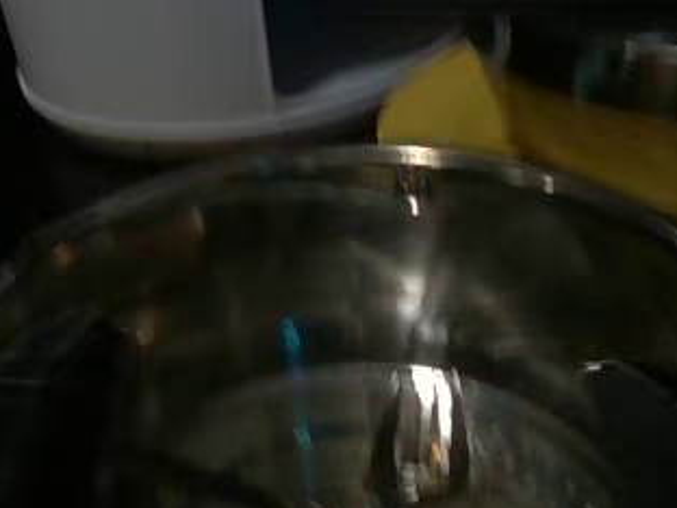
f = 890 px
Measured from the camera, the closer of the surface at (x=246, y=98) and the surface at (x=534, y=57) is the surface at (x=534, y=57).
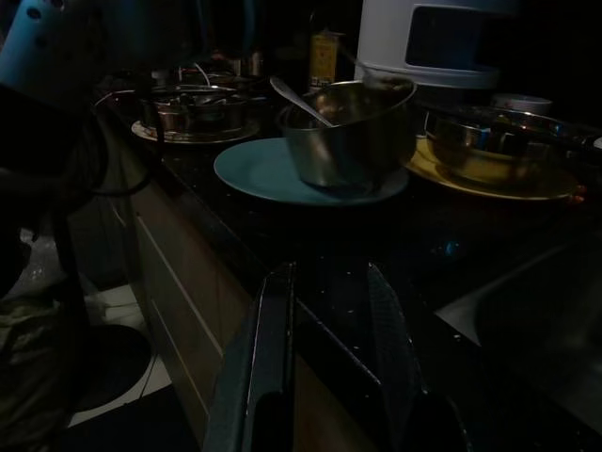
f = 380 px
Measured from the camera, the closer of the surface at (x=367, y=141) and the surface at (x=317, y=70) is the surface at (x=367, y=141).
